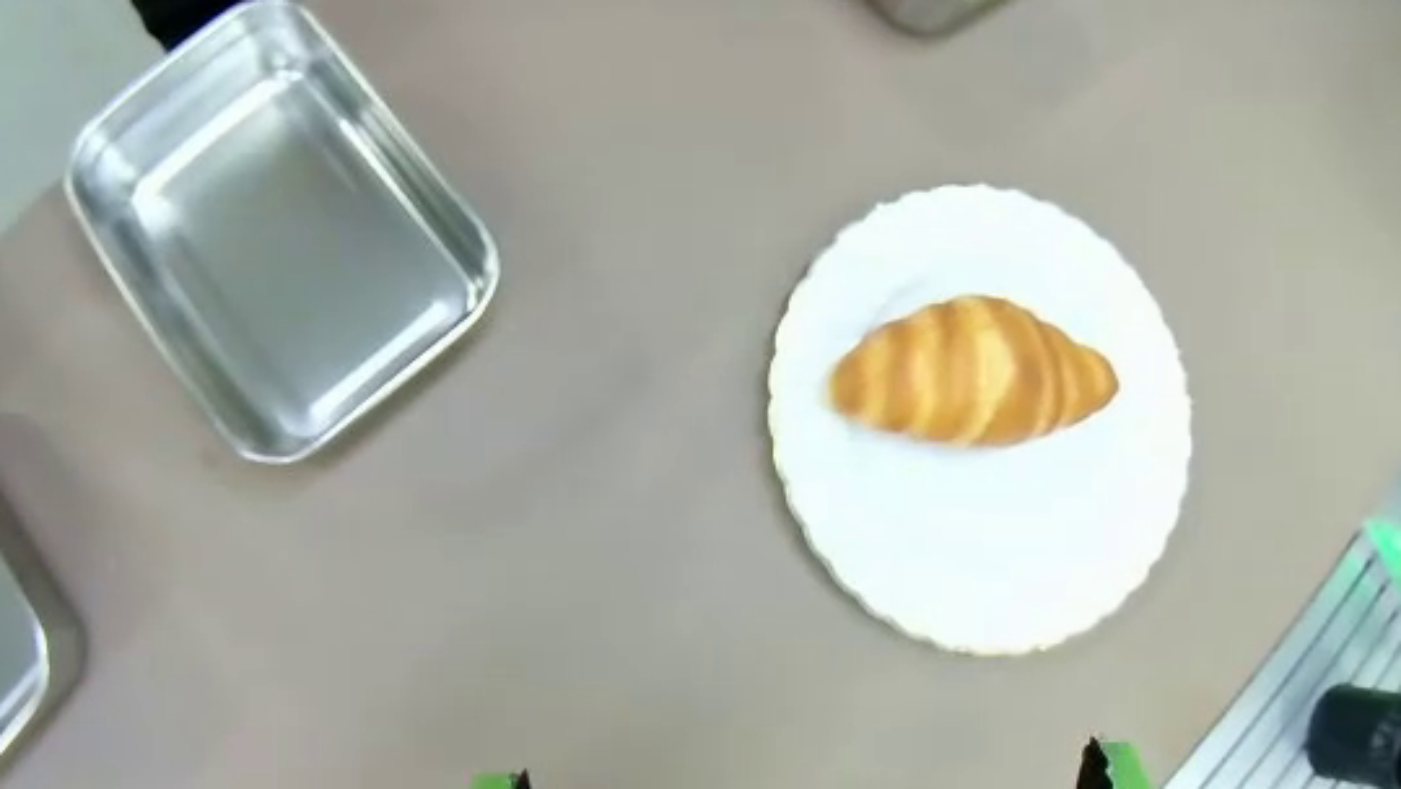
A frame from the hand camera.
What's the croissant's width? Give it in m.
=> around 0.066 m
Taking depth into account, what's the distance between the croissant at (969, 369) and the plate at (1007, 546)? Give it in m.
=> around 0.094 m
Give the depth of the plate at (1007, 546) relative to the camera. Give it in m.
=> around 0.435 m
